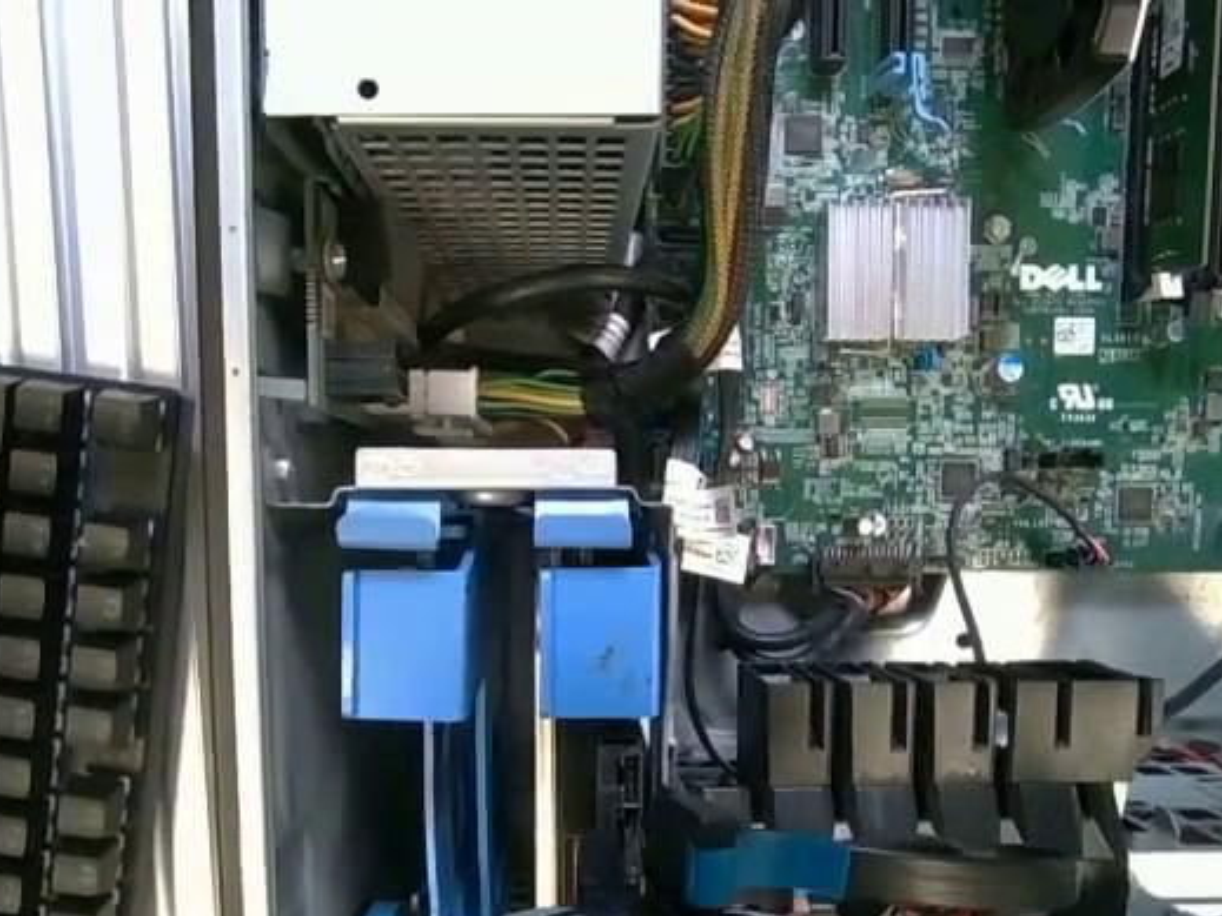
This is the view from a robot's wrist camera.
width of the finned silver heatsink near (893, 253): 0.04 meters
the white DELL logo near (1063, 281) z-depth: 0.29 meters
